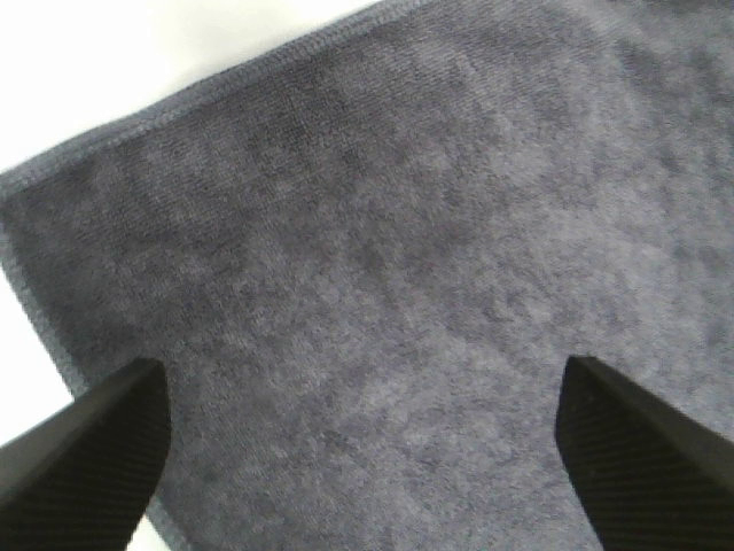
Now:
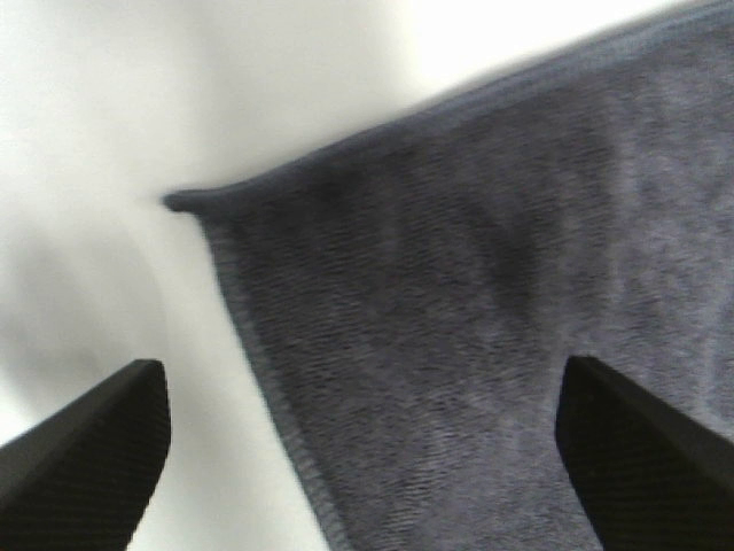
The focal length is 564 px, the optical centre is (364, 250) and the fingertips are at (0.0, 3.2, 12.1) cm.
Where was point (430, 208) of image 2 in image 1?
[167, 185]
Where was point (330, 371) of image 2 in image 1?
[100, 323]
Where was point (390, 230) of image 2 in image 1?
[133, 202]
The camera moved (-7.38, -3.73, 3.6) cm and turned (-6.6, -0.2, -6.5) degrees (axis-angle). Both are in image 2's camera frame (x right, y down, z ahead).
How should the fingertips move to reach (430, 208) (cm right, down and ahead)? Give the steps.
In image 1: (167, 185)
Lens distortion: small
Corrected for the turn = (167, 185) rotated by (6.6, 0.2, 6.5) degrees = (177, 96)
Shift in x = 177 − 430 = -253 px
Pixels from centre = 177 − 364 = -187 px
Depth = (focal length × move right − pixels from centre × move ahead) ÷ shift = (564 × (-7.38) − (-187) × 3.6) ÷ (-253) = (-4162.32 − (-673.2)) ÷ (-253) = -3489.12 ÷ (-253) = 13.8 cm
Right of the camera = (x − centre x) × depth ÷ focal length = (430 − 364) × 13.8 ÷ 564 = 1.6 cm
Down from the camera = (y − centre y) × depth ÷ focal length = (208 − 250) × 13.8 ÷ 564 = -1.0 cm
From the fingertips = (right, down, depth) − fingertips = (1.6, -1.0, 13.8) − (0.0, 3.2, 12.1) = (1.6, -4.2, 1.7) cm
Between the fingers? no
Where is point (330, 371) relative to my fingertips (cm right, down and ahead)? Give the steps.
In image 1: (100, 323)
Lens distortion: small
Corrected for the turn = (100, 323) rotated by (6.6, 0.2, 6.5) degrees = (101, 228)
Shift in x = 101 − 330 = -229 px
Pixels from centre = 101 − 364 = -263 px
Depth = (focal length × move right − pixels from centre × move ahead) ÷ shift = (564 × (-7.38) − (-263) × 3.6) ÷ (-229) = (-4162.32 − (-946.8)) ÷ (-229) = -3215.52 ÷ (-229) = 14.0 cm
Right of the camera = (x − centre x) × depth ÷ focal length = (330 − 364) × 14.0 ÷ 564 = -0.8 cm
Down from the camera = (y − centre y) × depth ÷ focal length = (371 − 250) × 14.0 ÷ 564 = 3.0 cm
From the fingertips = (right, down, depth) − fingertips = (-0.8, 3.0, 14.0) − (0.0, 3.2, 12.1) = (-0.8, -0.2, 1.9) cm
Between the fingers? no
